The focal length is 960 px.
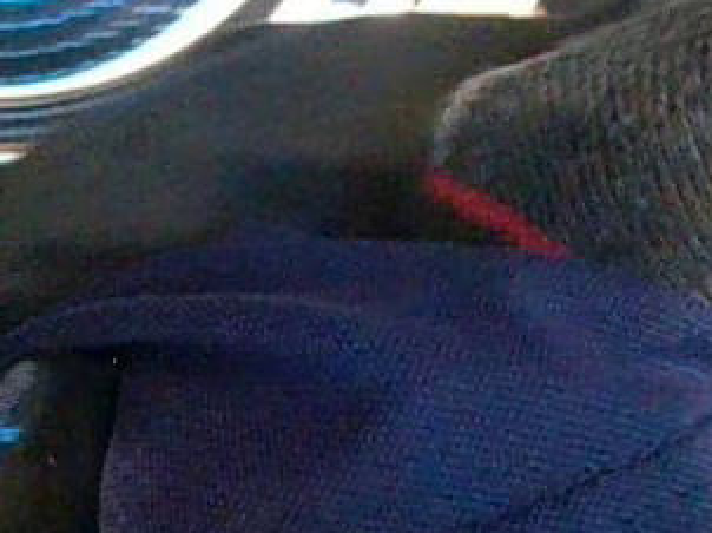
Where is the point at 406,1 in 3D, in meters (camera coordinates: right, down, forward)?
(0.026, -0.137, 0.506)

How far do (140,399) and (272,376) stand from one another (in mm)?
13

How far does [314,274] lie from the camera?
0.309 ft

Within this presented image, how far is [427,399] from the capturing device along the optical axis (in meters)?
0.077

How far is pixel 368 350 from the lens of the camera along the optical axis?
0.080 m

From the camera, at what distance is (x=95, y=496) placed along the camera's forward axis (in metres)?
0.079

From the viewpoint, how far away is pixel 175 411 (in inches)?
3.30

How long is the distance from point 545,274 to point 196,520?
39 mm

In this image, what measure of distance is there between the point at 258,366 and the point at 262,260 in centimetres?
1.9

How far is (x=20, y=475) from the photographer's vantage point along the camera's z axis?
0.226 feet

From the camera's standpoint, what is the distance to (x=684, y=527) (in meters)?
0.079

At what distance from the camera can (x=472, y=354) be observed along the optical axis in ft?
0.265

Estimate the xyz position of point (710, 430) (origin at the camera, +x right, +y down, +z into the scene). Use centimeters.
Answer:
(3.1, 1.4, 8.3)

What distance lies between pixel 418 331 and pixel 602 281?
0.065 feet

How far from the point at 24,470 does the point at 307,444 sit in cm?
2.2

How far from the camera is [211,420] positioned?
0.082 m

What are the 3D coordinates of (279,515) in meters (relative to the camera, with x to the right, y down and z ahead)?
(-0.006, 0.020, 0.075)
